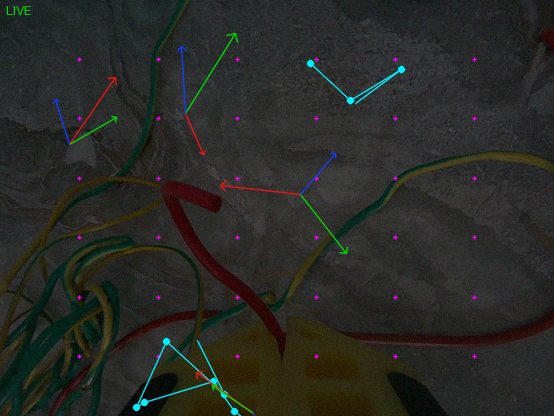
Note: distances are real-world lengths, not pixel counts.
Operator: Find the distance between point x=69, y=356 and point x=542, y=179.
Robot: 175 millimetres
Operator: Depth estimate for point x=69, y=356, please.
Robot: 127 millimetres
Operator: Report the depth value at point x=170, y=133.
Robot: 152 millimetres
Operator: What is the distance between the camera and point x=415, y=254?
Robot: 112 millimetres
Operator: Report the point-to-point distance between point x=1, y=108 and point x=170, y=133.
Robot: 120 millimetres
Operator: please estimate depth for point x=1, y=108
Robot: 193 millimetres
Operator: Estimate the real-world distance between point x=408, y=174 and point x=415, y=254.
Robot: 27 millimetres
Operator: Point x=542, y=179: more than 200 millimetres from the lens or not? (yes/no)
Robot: No
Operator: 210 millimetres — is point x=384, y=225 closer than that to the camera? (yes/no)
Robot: Yes
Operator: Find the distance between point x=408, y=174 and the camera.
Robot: 106 millimetres
